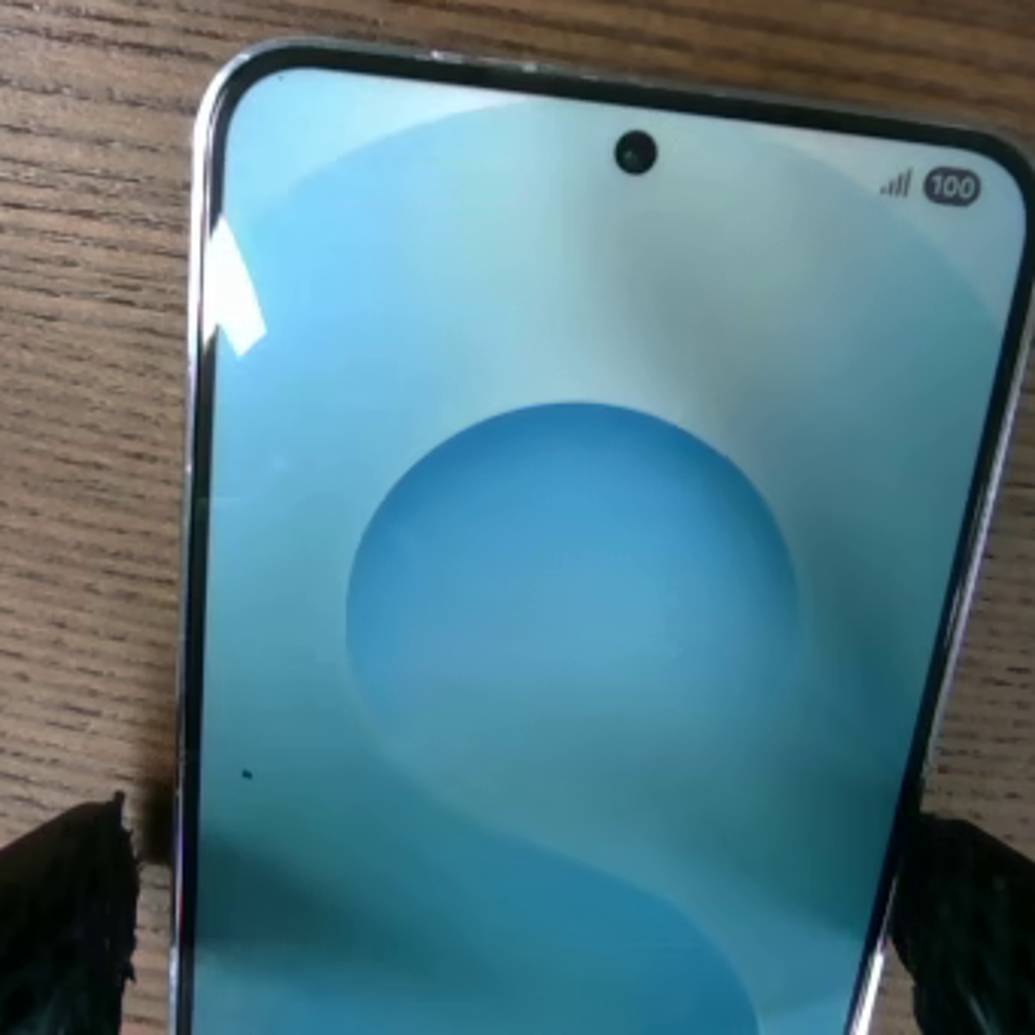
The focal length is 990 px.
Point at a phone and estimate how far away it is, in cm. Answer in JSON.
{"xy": [608, 317], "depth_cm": 8.5}
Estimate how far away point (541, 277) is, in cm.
8.4
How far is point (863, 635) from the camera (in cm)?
9.4
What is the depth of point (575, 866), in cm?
9.6
